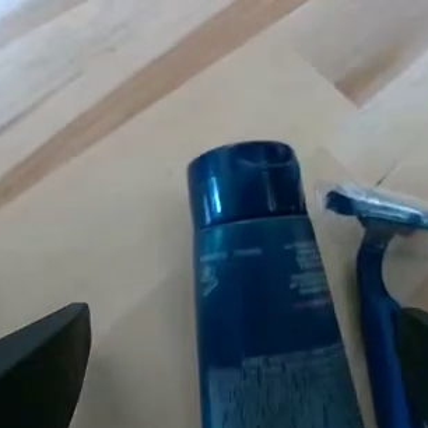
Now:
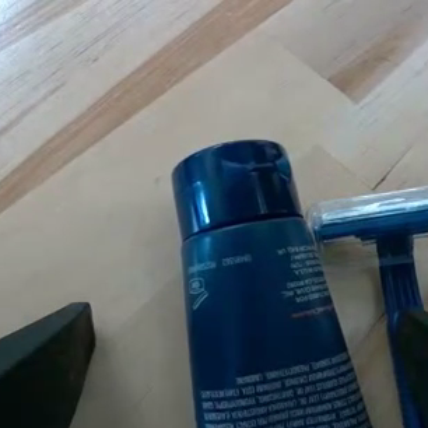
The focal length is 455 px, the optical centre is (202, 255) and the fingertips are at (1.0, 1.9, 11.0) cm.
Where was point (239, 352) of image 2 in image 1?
[244, 338]
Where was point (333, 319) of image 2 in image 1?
[331, 311]
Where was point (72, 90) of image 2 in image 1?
[91, 77]
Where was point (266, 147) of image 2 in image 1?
[278, 148]
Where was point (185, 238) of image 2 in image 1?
[197, 229]
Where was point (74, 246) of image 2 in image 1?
[88, 231]
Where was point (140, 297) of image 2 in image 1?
[150, 282]
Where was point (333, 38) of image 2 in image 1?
[340, 45]
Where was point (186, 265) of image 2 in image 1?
[198, 254]
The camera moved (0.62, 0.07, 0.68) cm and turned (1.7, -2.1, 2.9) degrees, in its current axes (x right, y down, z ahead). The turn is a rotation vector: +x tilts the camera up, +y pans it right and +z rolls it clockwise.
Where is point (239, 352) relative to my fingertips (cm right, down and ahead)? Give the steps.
Match in image 1: (244, 338)
Lens distortion: small
With the camera's turn undone = (244, 338) rotated by (-1.7, 2.1, -2.9) degrees = (266, 350)
Disparity in x = 266 − 239 = 27 px
Pixels from centre = 266 − 202 = 64 px
Depth = (focal length × move right − pixels from centre × move ahead) ÷ disparity = (455 × 0.62 − 64 × 0.68) ÷ 27 = (282.1 − 43.52) ÷ 27 = 238.58 ÷ 27 = 8.8 cm
Right of the camera = (x − centre x) × depth ÷ focal length = (239 − 202) × 8.8 ÷ 455 = 0.7 cm
Down from the camera = (y − centre y) × depth ÷ focal length = (352 − 255) × 8.8 ÷ 455 = 1.9 cm
From the fingertips = (right, down, depth) − fingertips = (0.7, 1.9, 8.8) − (1.0, 1.9, 11.0) = (-0.3, 0.0, -2.2) cm
Would the fingertips close on that exact spot? yes
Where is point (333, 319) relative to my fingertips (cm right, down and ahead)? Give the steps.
Match in image 1: (331, 311)
Lens distortion: small
With the camera's turn undone = (331, 311) rotated by (-1.7, 2.1, -2.9) degrees = (353, 318)
Disparity in x = 353 − 333 = 20 px
Pixels from centre = 353 − 202 = 151 px
Depth = (focal length × move right − pixels from centre × move ahead) ÷ disparity = (455 × 0.62 − 151 × 0.68) ÷ 20 = (282.1 − 102.68) ÷ 20 = 179.42 ÷ 20 = 9.0 cm
Right of the camera = (x − centre x) × depth ÷ focal length = (333 − 202) × 9.0 ÷ 455 = 2.6 cm
Down from the camera = (y − centre y) × depth ÷ focal length = (319 − 255) × 9.0 ÷ 455 = 1.3 cm
From the fingertips = (right, down, depth) − fingertips = (2.6, 1.3, 9.0) − (1.0, 1.9, 11.0) = (1.6, -0.6, -2.0) cm
Would the fingertips close on that exact spot? maybe
